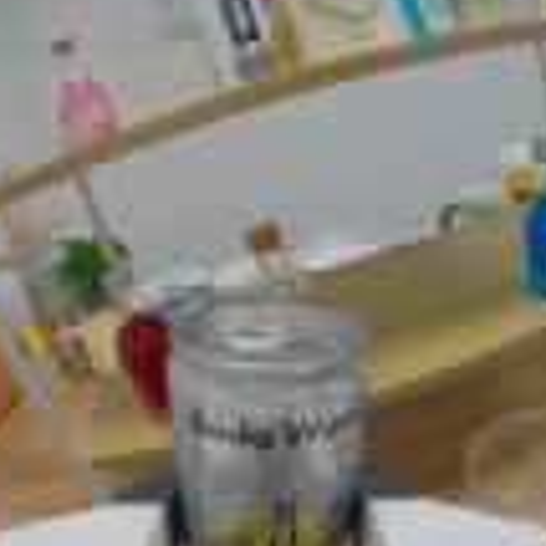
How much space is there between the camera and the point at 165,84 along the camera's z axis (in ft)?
0.63

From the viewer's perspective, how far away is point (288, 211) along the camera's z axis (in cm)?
208.3

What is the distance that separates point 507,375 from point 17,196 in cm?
45.7

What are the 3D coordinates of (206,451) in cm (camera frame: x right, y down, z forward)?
(-1.4, 4.0, 9.4)

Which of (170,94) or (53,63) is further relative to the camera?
(53,63)

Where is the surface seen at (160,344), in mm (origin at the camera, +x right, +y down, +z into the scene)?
(-64, 41, 247)

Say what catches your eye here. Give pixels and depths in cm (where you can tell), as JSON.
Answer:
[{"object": "can", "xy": [273, 466], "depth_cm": 9.1}, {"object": "table", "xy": [451, 318], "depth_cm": 27.2}, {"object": "empty clear glass", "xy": [523, 466]}, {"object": "shelf", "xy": [324, 79], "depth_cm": 17.7}]

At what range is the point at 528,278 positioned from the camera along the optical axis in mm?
280

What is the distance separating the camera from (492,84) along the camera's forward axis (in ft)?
6.21

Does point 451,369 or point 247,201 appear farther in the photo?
point 247,201

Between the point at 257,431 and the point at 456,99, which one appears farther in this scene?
the point at 456,99

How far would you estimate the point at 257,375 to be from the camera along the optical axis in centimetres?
8.9

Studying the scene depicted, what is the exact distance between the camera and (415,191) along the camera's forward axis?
2070 mm

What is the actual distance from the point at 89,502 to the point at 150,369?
0.29m

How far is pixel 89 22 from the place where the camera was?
5.648 feet

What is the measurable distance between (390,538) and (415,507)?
15mm

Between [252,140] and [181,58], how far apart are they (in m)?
1.84

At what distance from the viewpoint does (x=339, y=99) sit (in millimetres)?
1908
